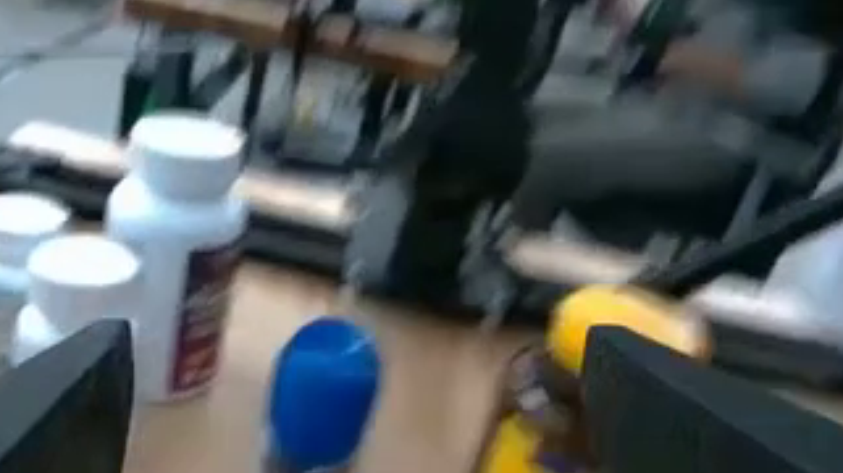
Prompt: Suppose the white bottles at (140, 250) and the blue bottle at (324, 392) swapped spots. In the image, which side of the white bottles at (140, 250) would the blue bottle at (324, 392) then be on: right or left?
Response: Left

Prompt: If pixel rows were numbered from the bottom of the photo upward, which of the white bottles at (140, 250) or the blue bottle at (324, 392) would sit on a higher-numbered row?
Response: The white bottles

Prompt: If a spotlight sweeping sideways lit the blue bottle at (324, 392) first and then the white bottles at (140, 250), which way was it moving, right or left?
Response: Left

